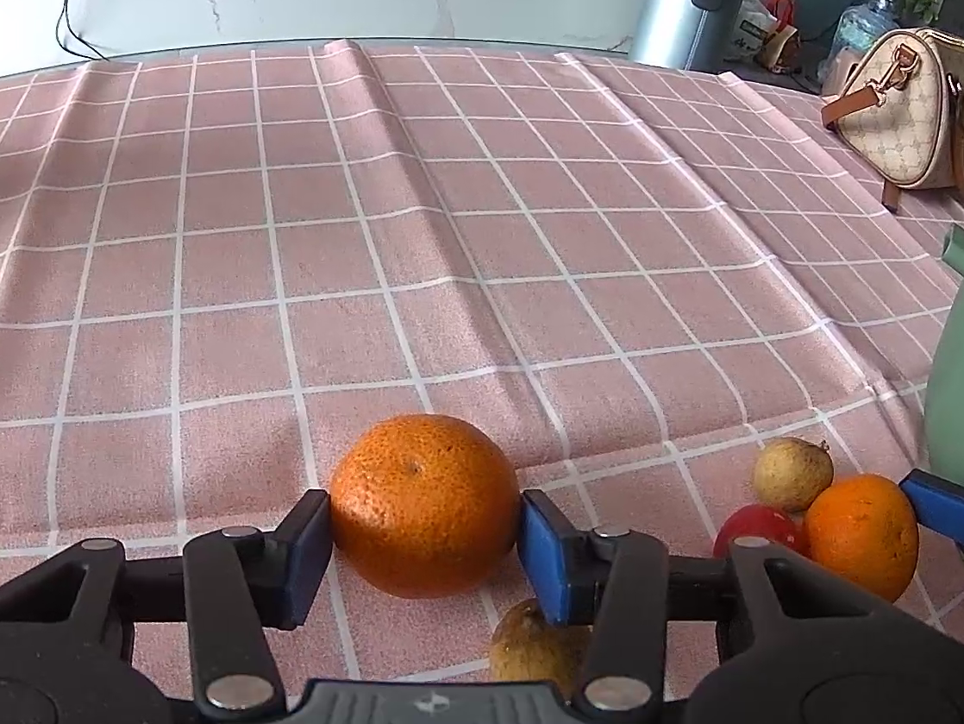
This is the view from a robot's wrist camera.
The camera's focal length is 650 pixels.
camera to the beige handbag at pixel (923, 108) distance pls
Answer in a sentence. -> The camera is separated from the beige handbag at pixel (923, 108) by 0.354 meters.
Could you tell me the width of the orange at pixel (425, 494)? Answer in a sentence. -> Side to side, the width of the orange at pixel (425, 494) is about 0.040 meters.
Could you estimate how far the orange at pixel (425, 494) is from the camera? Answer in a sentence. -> In this image, the depth of the orange at pixel (425, 494) is roughly 0.130 meters.
